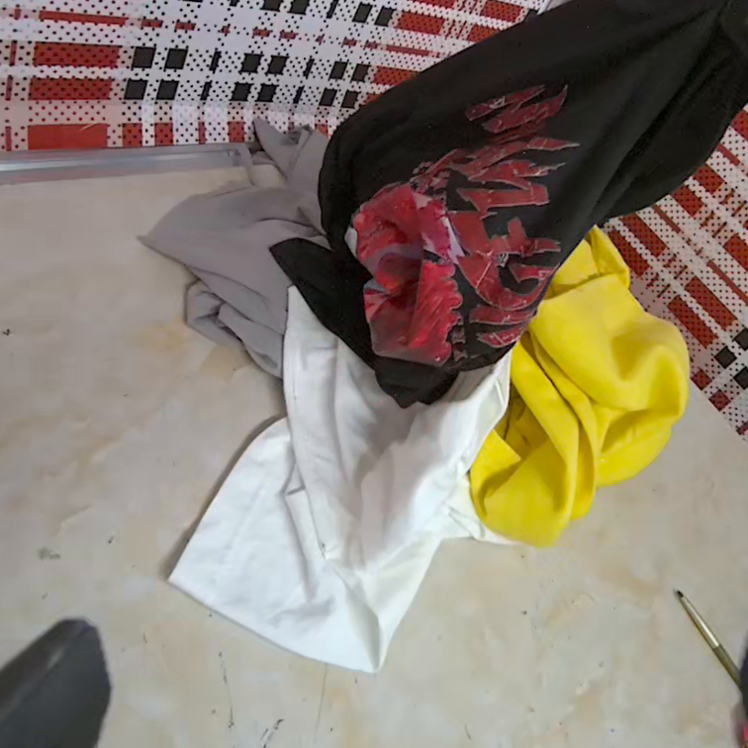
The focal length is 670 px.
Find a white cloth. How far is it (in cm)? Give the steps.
Pixel: (333, 513)
Endpoints: (252, 442), (486, 540)
Size in the image = sqrt((486 - 252)^2 + (540 - 442)^2) = 254 px
Physical size: about 18.6 cm
Depth = focal length * physical size / size in the image = 670 * 18.6 / 254 = 49.1 cm
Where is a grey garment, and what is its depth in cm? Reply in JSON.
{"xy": [222, 228], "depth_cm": 57.7}
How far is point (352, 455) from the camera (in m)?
0.48
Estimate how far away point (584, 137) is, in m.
0.35
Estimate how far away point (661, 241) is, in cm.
83.5
